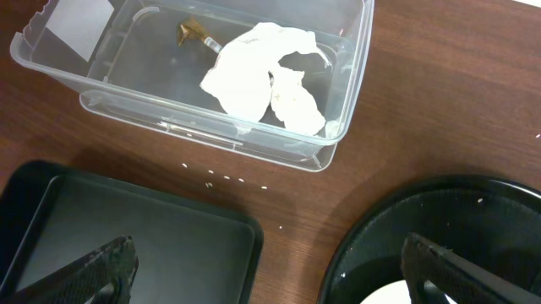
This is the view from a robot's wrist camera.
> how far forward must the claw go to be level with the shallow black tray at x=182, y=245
6.3 inches.
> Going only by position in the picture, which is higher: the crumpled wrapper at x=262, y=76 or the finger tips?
In the picture, the crumpled wrapper at x=262, y=76 appears higher than the finger tips.
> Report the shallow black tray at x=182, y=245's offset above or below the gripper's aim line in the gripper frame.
Move 6.2 inches down.
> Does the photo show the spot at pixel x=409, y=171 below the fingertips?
No.
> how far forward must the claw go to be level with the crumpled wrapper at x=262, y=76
10.1 inches.
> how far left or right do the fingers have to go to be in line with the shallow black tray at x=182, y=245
4.0 inches left or so.
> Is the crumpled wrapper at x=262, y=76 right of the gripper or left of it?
Easy: left.
